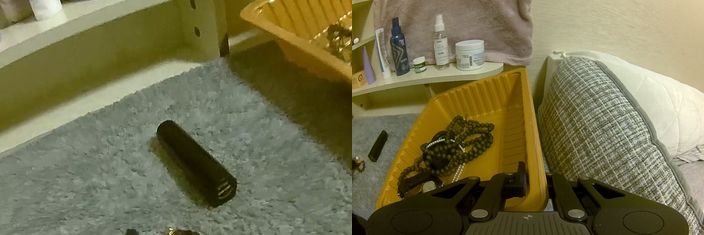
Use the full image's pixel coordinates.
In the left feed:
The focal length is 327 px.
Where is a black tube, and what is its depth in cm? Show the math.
Position in the image: (195, 163)
Edge pixels: (184, 171), (207, 151)
Size in the image = sqrt((207 - 184)^2 + (171 - 151)^2) = 30 px
True size: about 2.0 cm
Depth = focal length * true size / size in the image = 327 * 2.0 / 30 = 21.8 cm
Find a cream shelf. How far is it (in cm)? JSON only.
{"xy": [64, 25], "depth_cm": 24.3}
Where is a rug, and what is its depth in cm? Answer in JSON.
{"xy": [279, 161], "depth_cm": 21.5}
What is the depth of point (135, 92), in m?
0.310
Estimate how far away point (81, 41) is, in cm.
34.6
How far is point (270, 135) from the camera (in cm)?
23.5
